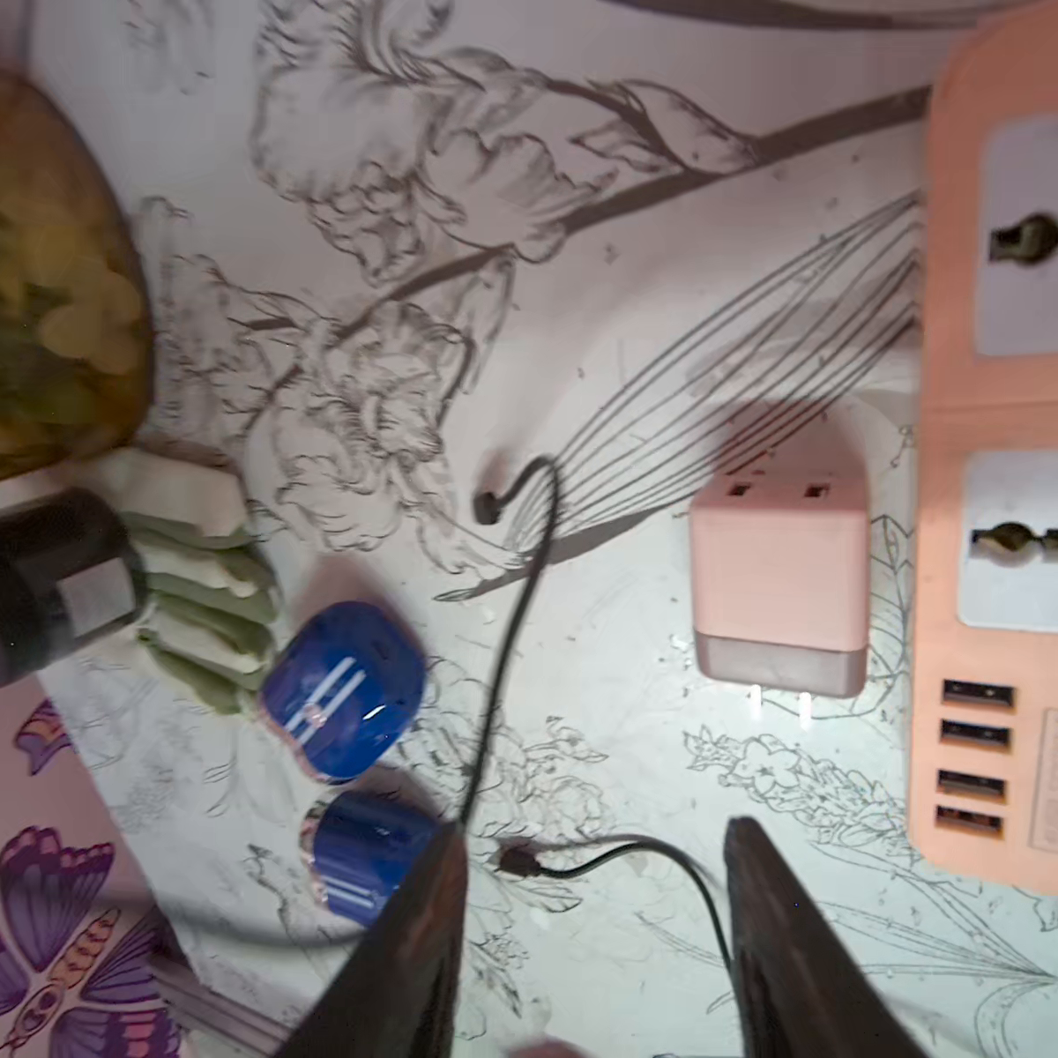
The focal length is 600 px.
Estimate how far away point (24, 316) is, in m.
0.207
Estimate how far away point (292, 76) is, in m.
0.178
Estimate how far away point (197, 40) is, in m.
0.187
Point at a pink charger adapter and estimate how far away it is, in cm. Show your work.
Pixel: (778, 523)
Edges: (692, 582), (868, 582)
Size in pixels = 868 - 692 = 176 px
True size: about 3.9 cm
Distance from the camera = focal length * true size / size in pixels = 600 * 3.9 / 176 = 13.3 cm
